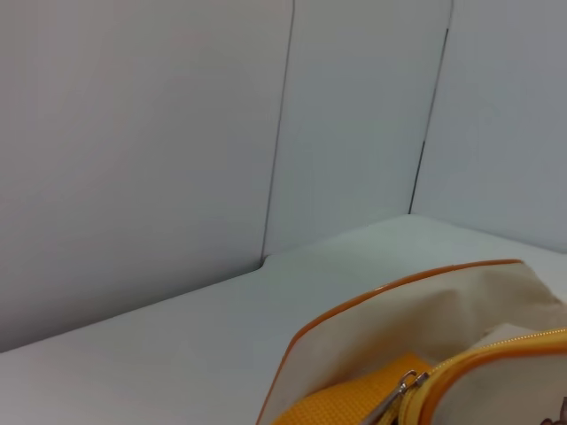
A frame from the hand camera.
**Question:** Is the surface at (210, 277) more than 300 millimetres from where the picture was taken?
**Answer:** Yes.

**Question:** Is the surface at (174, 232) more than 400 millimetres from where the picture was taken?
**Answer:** Yes.

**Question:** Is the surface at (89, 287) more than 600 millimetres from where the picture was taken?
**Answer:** No.

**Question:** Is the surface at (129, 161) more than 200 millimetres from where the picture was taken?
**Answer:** Yes.

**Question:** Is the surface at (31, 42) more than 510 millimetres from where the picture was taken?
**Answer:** No.

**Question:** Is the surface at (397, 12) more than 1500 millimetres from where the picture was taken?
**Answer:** No.

